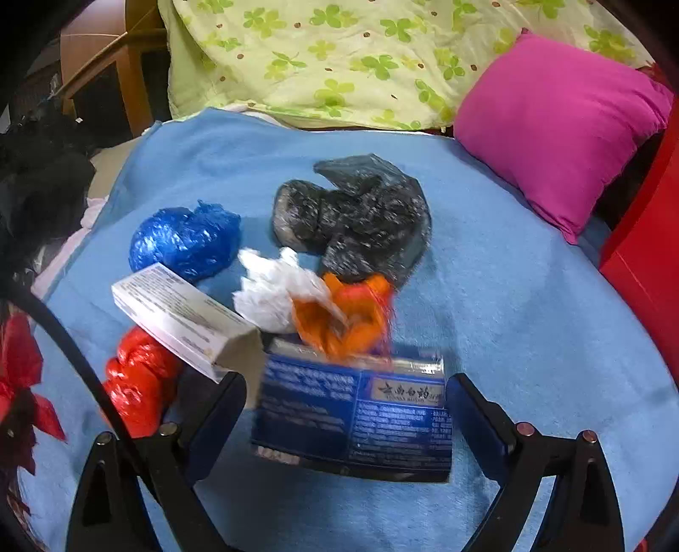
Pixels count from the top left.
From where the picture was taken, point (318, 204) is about 7 inches away.
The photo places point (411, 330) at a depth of 6 inches.
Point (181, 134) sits 13 inches from the camera.
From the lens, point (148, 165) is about 13 inches away.
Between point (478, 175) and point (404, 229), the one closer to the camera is point (404, 229).
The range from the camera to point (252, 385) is 5 inches.
